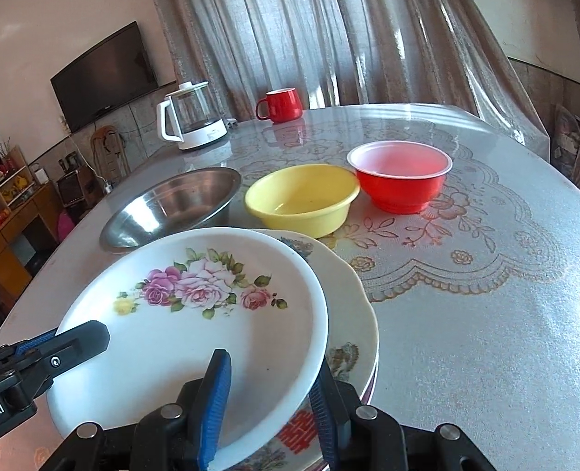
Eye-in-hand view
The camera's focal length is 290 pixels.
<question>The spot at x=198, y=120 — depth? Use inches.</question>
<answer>25.8</answer>
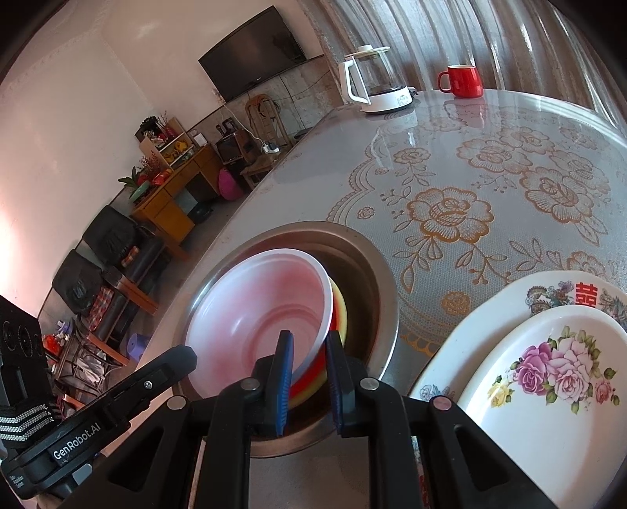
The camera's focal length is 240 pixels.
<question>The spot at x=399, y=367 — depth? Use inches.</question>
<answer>5.6</answer>
